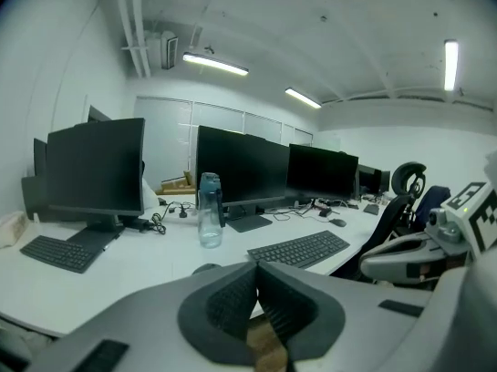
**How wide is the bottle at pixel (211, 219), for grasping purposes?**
80 mm

